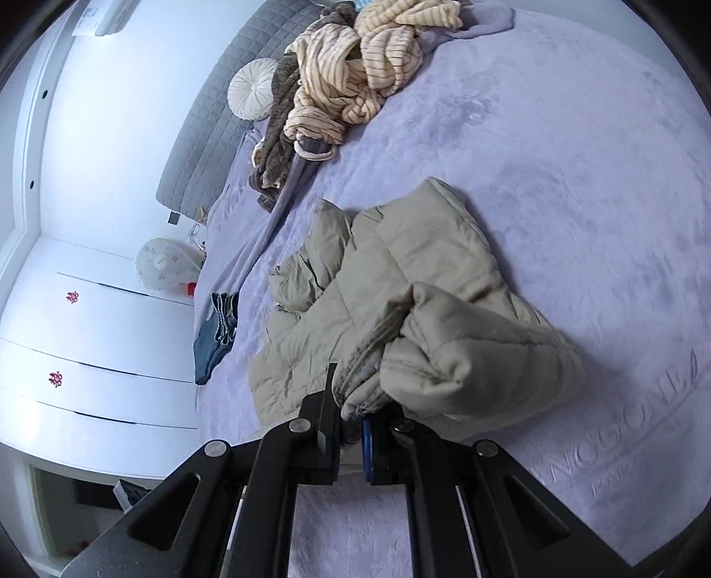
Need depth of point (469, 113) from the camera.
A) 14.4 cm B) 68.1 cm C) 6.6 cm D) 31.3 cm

D

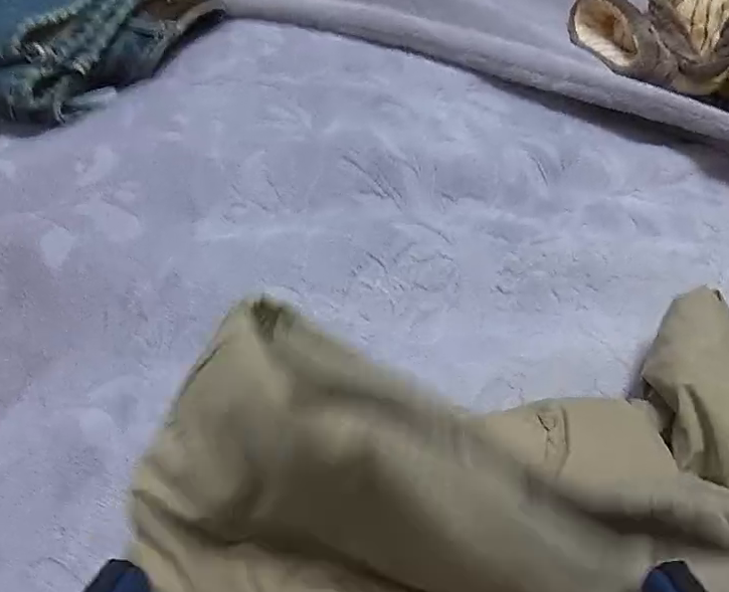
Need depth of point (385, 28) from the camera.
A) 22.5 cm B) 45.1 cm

B

